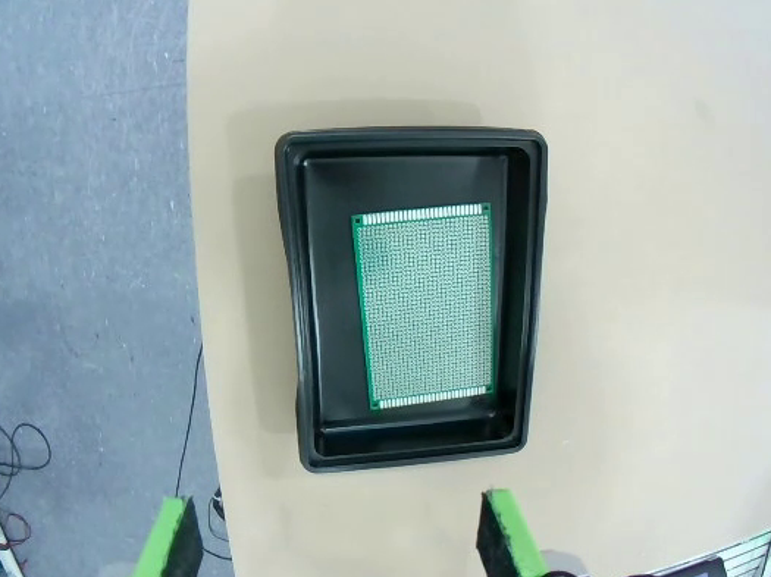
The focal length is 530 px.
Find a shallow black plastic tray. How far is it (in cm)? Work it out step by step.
Position in the image: (337, 173)
Edge pixels: (292, 301), (538, 291)
Size in pixels = sqrt((538 - 292)^2 + (301 - 291)^2) = 246 px
True size ≈ 13.3 cm
Depth = focal length * true size / size in pixels = 530 * 13.3 / 246 = 28.7 cm
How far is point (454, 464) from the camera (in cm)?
34.8
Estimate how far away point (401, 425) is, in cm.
32.8
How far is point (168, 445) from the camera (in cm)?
130.4
